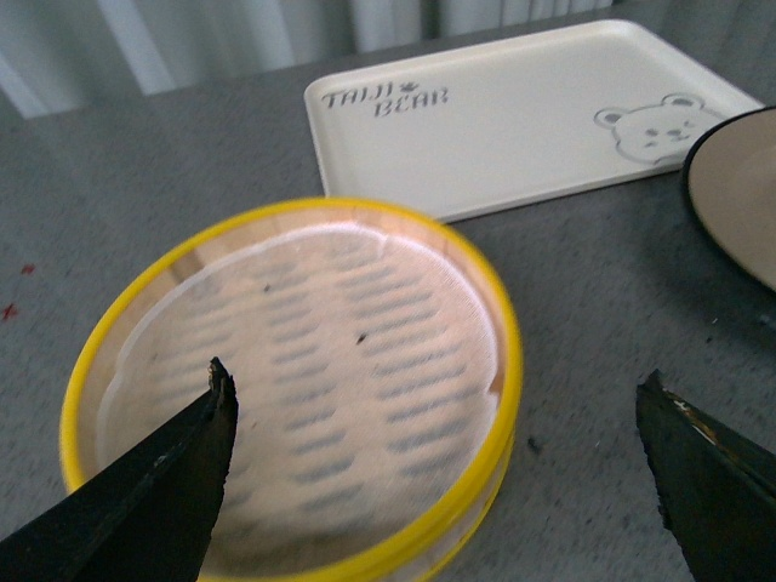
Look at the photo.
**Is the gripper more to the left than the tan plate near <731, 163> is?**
yes

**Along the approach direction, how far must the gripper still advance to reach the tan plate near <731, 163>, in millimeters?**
256

